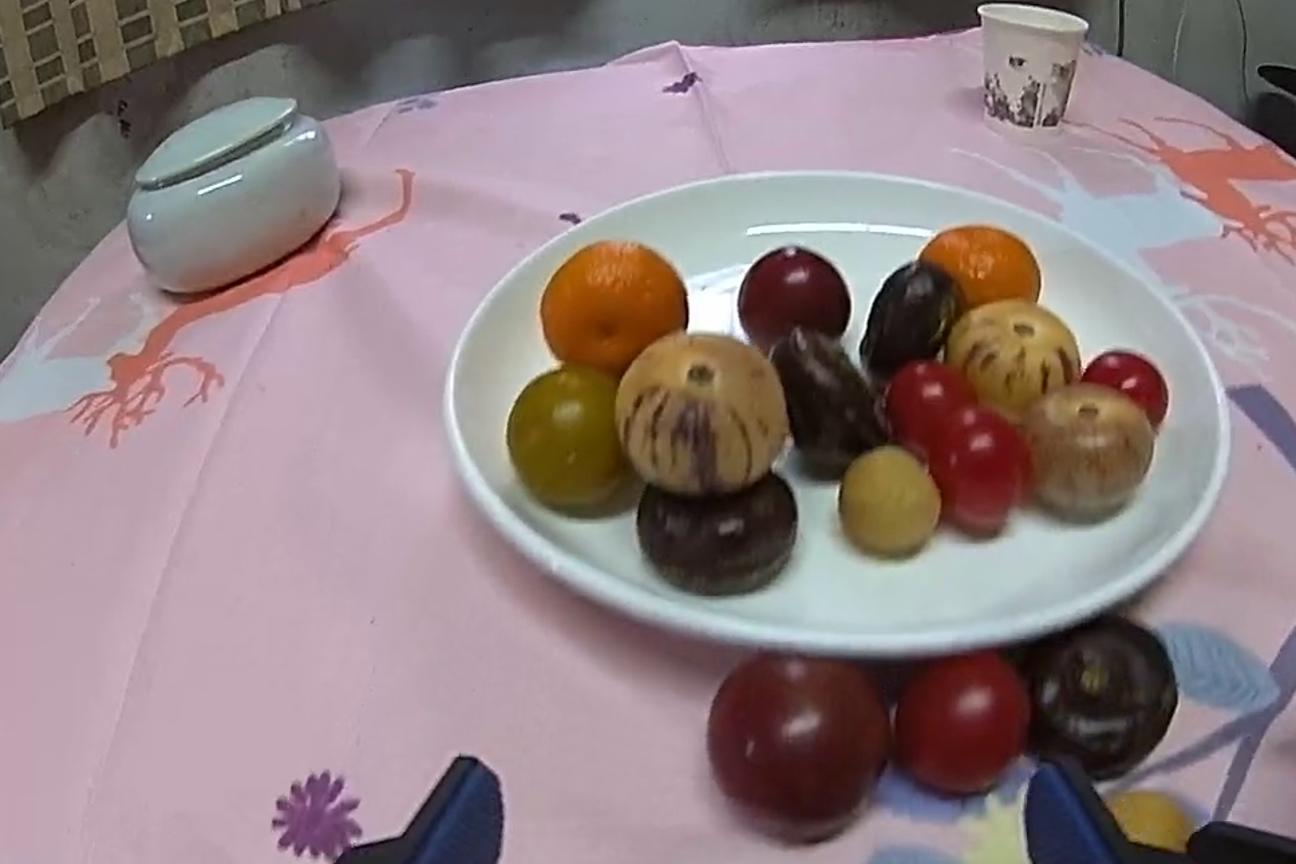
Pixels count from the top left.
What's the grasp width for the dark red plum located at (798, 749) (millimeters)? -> 38 millimeters.
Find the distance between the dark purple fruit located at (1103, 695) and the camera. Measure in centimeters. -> 18.0 centimeters.
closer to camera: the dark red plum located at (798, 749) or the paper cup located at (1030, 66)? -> The dark red plum.
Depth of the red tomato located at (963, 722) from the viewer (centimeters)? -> 17.2 centimeters.
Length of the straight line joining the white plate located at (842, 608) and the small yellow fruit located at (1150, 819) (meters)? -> 0.096 meters.
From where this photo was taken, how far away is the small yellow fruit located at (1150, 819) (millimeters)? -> 155 millimeters.
